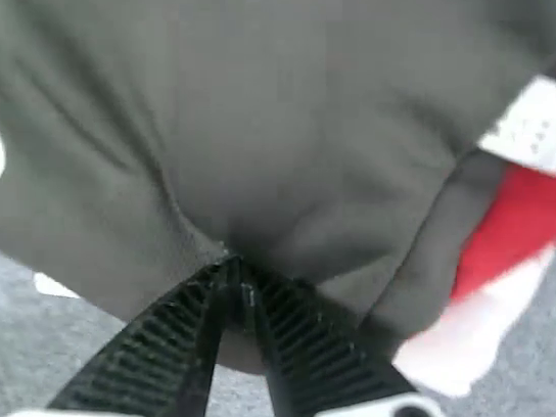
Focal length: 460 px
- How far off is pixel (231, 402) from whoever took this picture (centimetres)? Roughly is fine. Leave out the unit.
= 23
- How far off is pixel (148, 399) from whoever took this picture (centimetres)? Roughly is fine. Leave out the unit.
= 8
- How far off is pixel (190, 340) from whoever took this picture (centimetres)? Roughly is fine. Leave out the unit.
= 10
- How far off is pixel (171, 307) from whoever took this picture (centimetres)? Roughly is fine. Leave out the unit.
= 11
